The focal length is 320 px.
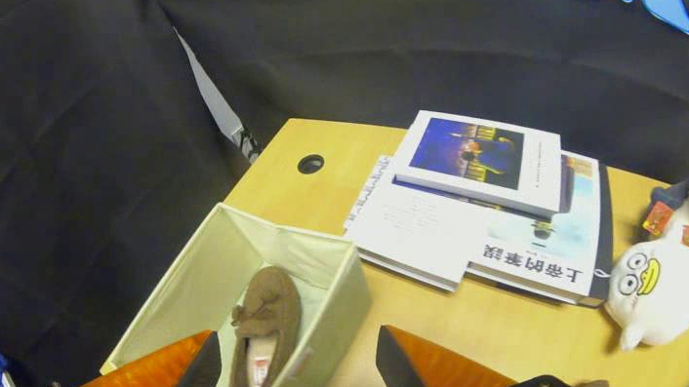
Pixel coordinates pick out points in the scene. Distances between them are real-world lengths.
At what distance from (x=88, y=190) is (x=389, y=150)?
0.743 m

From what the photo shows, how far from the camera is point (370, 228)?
41.4cm

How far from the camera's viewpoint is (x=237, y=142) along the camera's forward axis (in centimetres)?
105.0

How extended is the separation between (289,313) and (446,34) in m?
0.561

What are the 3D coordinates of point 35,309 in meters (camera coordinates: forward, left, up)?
(0.496, 0.814, -0.352)

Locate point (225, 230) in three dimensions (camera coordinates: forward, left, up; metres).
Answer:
(0.387, 0.151, -0.054)

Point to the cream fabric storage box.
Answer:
[337,275]

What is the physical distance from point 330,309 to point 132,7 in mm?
927

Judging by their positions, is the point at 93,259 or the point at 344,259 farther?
the point at 93,259

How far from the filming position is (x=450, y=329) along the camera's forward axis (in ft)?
1.177

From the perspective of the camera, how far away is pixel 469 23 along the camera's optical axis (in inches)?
17.37

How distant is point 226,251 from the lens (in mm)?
394

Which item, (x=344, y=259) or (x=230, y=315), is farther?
(x=230, y=315)

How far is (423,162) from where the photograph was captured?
0.437m

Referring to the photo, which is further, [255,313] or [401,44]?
[401,44]

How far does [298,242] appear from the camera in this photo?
339 millimetres

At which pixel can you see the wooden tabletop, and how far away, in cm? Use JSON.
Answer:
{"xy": [492, 333], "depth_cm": 33.9}

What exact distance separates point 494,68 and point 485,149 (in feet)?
0.661

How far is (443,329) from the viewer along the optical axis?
14.23 inches
